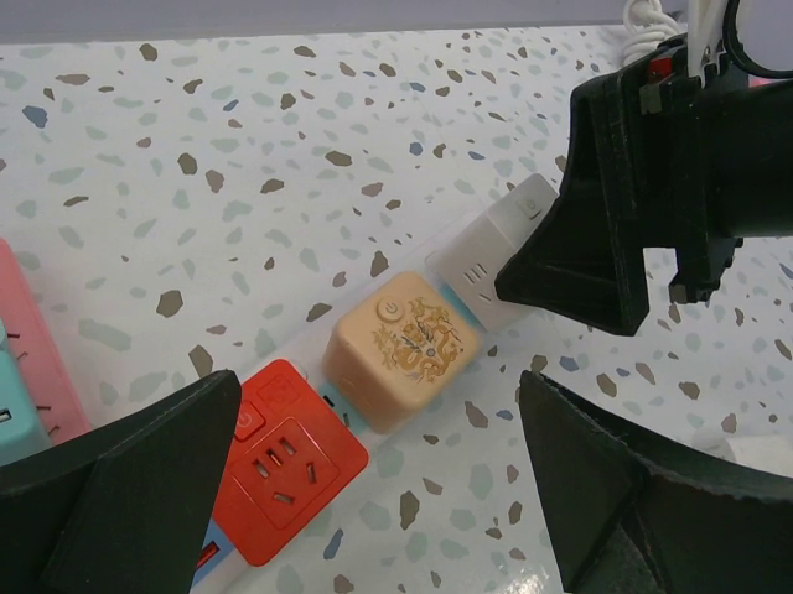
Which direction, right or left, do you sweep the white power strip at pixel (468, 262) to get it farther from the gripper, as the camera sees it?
right
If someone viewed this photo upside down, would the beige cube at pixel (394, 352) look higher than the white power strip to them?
yes
